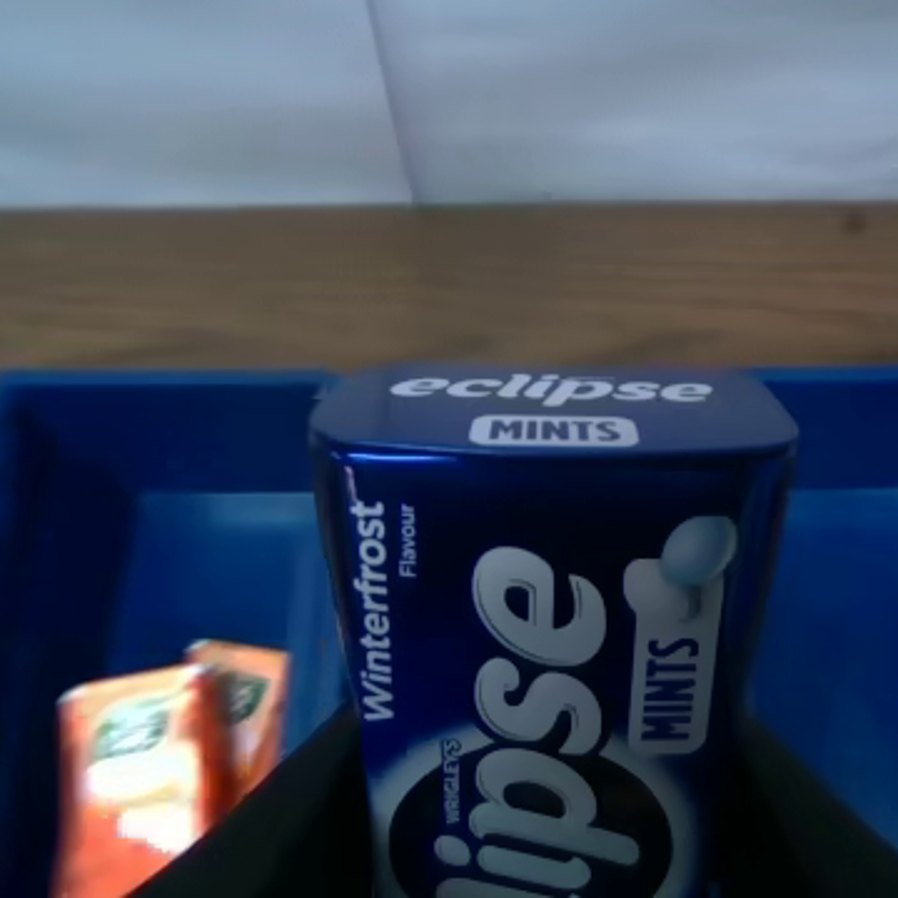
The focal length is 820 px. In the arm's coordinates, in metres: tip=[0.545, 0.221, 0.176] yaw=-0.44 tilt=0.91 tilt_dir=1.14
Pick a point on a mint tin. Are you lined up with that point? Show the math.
Mint tin: pixel (555, 599)
Spot straight below the gripper: (564, 707)
Gap right in the picture ≈ 0.000 m
Gap up in the picture ≈ 0.003 m
Picture right, in the arm's axes = (cos(yaw), sin(yaw)) = (cos(-0.44), sin(-0.44)) = (0.905, -0.426)
Picture up, in the arm's axes = (-sin(yaw), cos(yaw)) = (0.426, 0.905)
Move = gap right * picture right + gap up * picture up = 0.000 * (0.905, -0.426) + 0.003 * (0.426, 0.905) = (0.001, 0.003) m
New position = tip + move = (0.545, 0.221) + (0.001, 0.003) = (0.546, 0.224) m
Length of the move = sqrt(0.001^2 + 0.003^2) = 0.003 m
Lined up (within 0.02 m)? 0.003 < 0.02, so yes
